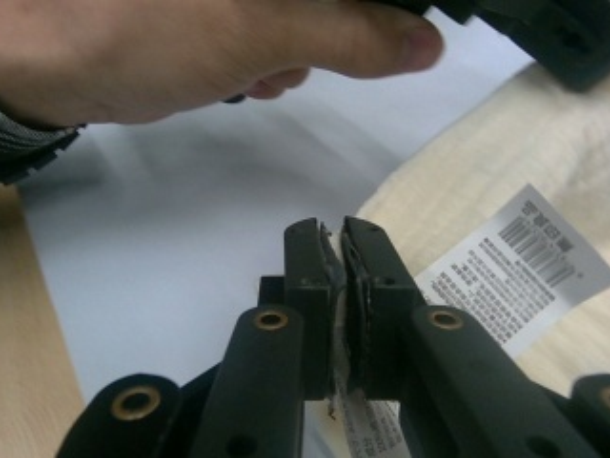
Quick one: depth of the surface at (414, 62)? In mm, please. 127
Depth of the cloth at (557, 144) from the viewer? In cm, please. 11.3
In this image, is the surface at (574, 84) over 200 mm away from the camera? No
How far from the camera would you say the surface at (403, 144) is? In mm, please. 223
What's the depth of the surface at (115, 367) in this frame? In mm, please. 159
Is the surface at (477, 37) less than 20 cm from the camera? No
